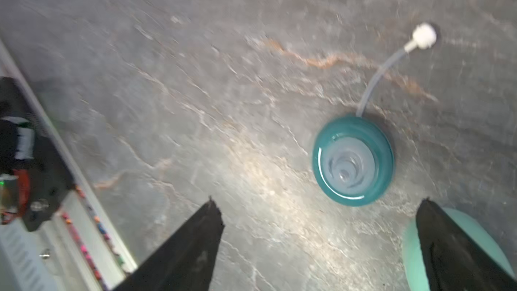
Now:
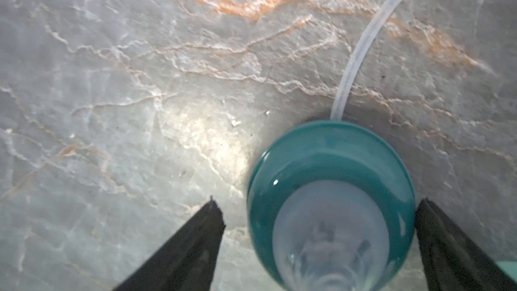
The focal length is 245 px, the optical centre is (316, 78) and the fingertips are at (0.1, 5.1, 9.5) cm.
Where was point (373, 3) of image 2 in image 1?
[378, 64]
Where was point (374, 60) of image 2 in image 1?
[378, 91]
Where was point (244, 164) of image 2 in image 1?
[309, 137]
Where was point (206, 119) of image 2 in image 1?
[294, 113]
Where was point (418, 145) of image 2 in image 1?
[399, 136]
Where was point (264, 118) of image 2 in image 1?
[322, 115]
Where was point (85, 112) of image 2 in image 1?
[238, 105]
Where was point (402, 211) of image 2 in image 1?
[386, 163]
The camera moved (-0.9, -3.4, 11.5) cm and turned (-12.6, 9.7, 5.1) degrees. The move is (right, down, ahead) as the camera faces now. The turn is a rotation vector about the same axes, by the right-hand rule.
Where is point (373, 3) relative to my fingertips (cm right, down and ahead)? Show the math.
Same point in image 1: (378, 64)
Lens distortion: small
Without the rotation = (378, 64) rotated by (12.6, -9.7, -5.1) degrees = (333, 6)
Shift in x = 333 − 373 = -40 px
Pixels from centre = 333 − 316 = 17 px
Depth = (focal length × move right − pixels from centre × move ahead) / shift = (245 × (-0.9) − 17 × 11.5) / (-40) = (-220.5 − 195.5) / (-40) = -416 / (-40) = 10.4 cm
Right of the camera ≈ 2.4 cm
Down from the camera ≈ -3.0 cm
From the fingertips = (right, down, depth) − fingertips = (2.4, -3.0, 10.4) − (0.1, 5.1, 9.5) = (2.3, -8.1, 0.9) cm
Would closing now pinch that exact spot? no
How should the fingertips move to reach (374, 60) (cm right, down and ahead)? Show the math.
Same point in image 1: (378, 91)
Lens distortion: small
Without the rotation = (378, 91) rotated by (12.6, -9.7, -5.1) degrees = (334, 33)
Shift in x = 334 − 374 = -40 px
Pixels from centre = 334 − 316 = 18 px
Depth = (focal length × move right − pixels from centre × move ahead) / shift = (245 × (-0.9) − 18 × 11.5) / (-40) = (-220.5 − 207) / (-40) = -427.5 / (-40) = 10.7 cm
Right of the camera = (x − centre x) × depth / focal length = (374 − 316) × 10.7 / 245 = 2.5 cm
Down from the camera = (y − centre y) × depth / focal length = (60 − 78) × 10.7 / 245 = -0.8 cm
From the fingertips = (right, down, depth) − fingertips = (2.5, -0.8, 10.7) − (0.1, 5.1, 9.5) = (2.4, -5.9, 1.2) cm
Would closing now pinch that exact spot? no
